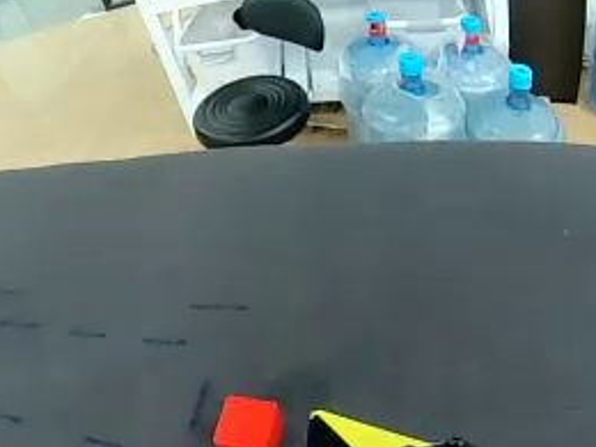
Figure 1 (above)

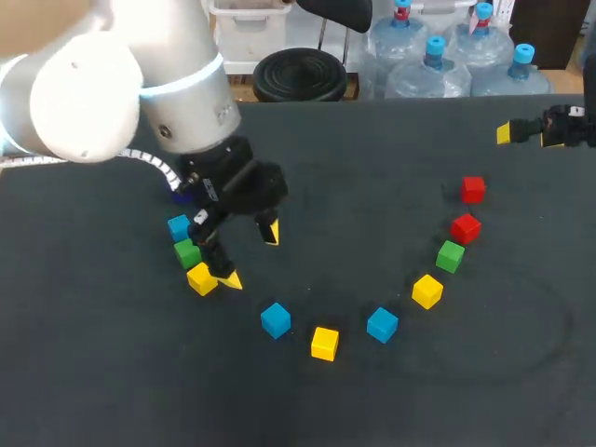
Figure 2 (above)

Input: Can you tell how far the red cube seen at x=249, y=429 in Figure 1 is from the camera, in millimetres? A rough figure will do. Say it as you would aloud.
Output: two hundred forty-four millimetres
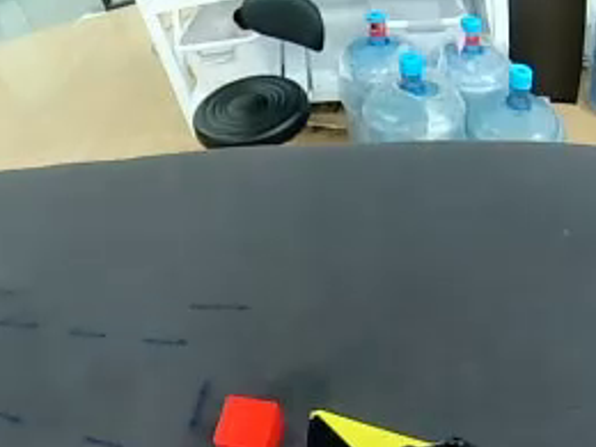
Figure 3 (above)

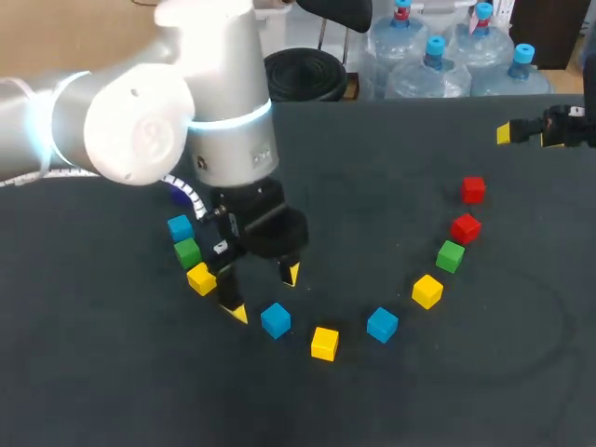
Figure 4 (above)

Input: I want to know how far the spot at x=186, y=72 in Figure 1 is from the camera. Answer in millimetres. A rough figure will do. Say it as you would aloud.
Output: one thousand six hundred eighty-two millimetres
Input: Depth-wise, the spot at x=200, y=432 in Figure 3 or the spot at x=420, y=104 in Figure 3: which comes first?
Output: the spot at x=200, y=432 in Figure 3
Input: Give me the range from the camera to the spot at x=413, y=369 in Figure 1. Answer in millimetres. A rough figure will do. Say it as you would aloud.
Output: two hundred eighty-eight millimetres
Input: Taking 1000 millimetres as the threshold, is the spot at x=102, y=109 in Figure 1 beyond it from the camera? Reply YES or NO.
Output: YES
